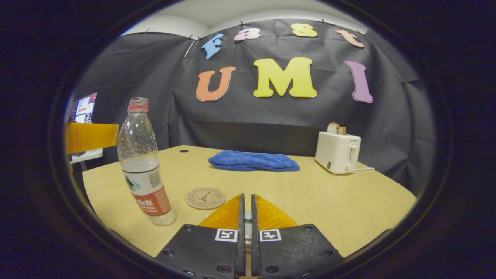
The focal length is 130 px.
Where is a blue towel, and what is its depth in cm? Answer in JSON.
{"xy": [229, 160], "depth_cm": 50.2}
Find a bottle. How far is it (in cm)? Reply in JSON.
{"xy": [136, 145], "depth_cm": 11.3}
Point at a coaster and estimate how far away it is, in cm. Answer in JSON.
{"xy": [205, 198], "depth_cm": 25.1}
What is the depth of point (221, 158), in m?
0.517
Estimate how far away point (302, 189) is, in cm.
30.9
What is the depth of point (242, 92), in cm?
68.4
